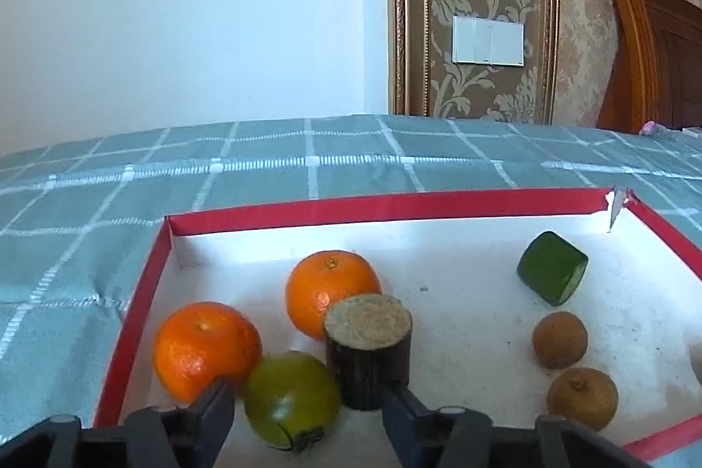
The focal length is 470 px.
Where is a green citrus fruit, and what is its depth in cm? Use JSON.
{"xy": [291, 401], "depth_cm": 15.2}
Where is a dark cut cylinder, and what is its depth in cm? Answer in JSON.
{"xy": [369, 351], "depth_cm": 16.1}
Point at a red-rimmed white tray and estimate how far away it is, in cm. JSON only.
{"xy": [683, 262], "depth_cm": 22.6}
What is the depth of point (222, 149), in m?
0.482
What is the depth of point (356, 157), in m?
0.432
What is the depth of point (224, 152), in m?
0.471
